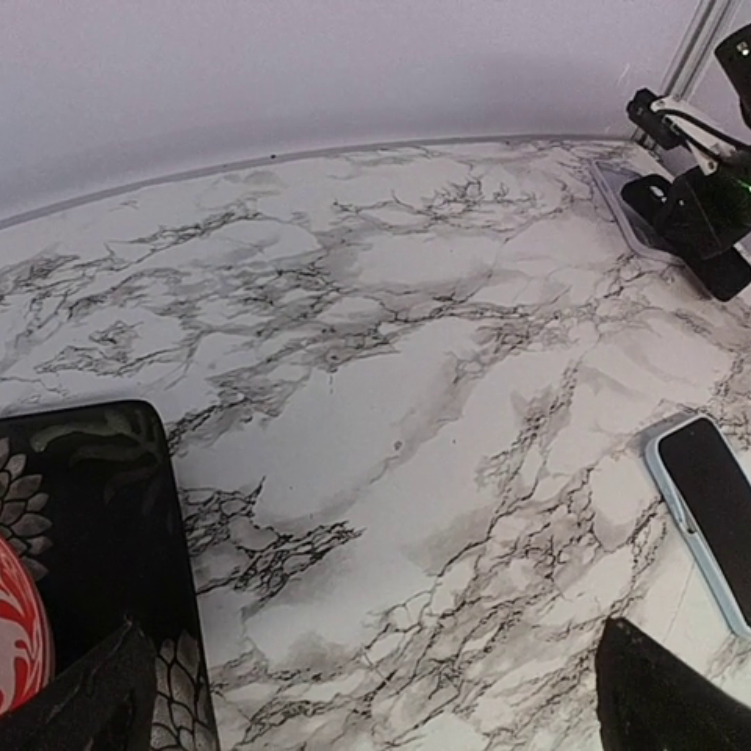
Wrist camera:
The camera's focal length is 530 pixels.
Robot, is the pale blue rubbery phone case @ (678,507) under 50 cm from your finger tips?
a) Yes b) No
a
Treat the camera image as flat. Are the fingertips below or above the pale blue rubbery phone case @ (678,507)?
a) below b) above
a
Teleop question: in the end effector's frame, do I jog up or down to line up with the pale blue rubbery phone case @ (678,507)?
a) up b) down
b
